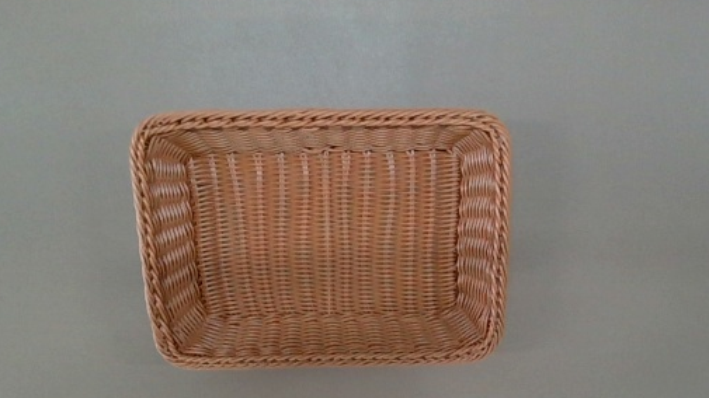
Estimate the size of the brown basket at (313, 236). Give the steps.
Actual span: about 34.2 cm
Edge pixels: (140, 240), (506, 235)
Span in the image = sqrt((506 - 140)^2 + (240 - 235)^2) = 366 px
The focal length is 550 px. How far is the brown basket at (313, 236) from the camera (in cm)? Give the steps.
Depth = focal length * actual span / span in the image = 550 * 34.2 / 366 = 51.4 cm
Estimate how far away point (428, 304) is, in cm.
59.1
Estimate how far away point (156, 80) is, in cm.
52.3
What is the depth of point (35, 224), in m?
0.554
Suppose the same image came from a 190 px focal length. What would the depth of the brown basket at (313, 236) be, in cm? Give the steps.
Depth = focal length * actual span / span in the image = 190 * 34.2 / 366 = 17.8 cm
